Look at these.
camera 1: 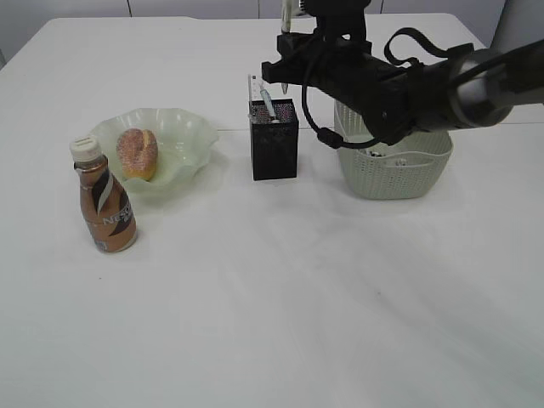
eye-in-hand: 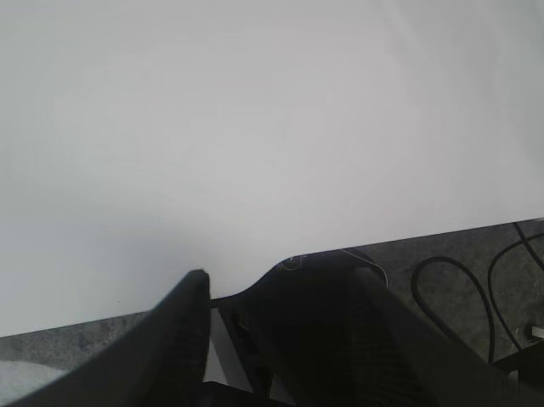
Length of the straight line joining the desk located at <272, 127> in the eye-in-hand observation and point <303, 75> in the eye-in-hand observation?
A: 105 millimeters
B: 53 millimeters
B
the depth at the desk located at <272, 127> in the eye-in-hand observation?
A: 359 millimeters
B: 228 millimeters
A
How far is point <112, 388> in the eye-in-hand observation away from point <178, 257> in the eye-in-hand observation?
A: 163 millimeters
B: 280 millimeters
B
